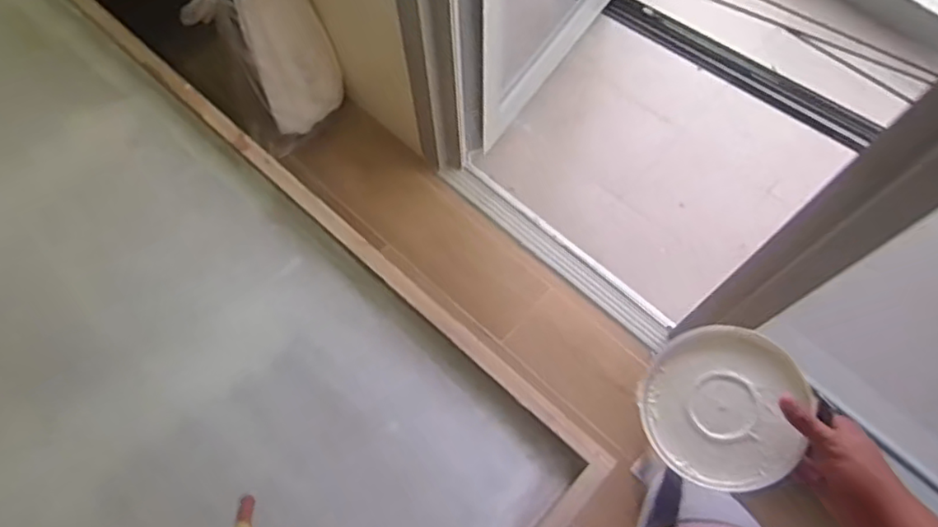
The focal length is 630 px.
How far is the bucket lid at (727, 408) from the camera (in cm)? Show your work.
Opposite edges: (637, 405), (816, 405)
Physical size: about 19.6 cm
Size in the image = 816 - 637 = 179 px
Depth = focal length * physical size / size in the image = 630 * 19.6 / 179 = 69.0 cm
